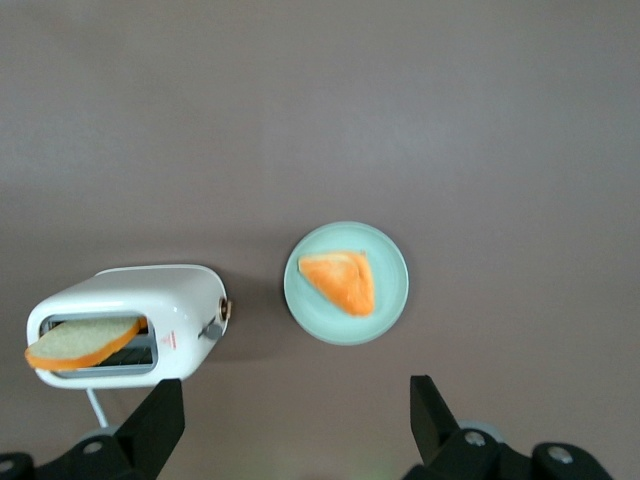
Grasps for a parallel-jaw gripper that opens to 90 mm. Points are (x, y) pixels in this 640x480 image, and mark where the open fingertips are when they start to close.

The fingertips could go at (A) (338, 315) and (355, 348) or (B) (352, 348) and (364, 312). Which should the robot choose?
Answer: A

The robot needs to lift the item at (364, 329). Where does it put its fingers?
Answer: [[389, 277], [412, 274]]

